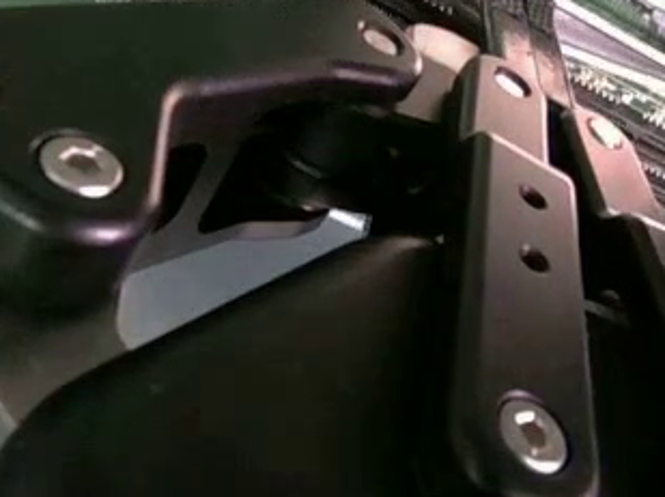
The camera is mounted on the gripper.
Q1. Under 15 centimeters from the camera, the spot at pixel (321, 459)? Yes or no?
A1. yes

Q2. Under 6 centimeters from the camera, the spot at pixel (35, 110)? Yes or no?
A2. no

Q3. Under 10 centimeters from the camera, the spot at pixel (61, 158)? Yes or no?
A3. yes

Q4. Under 4.8 centimeters from the camera, the spot at pixel (343, 20)? Yes or no?
A4. no

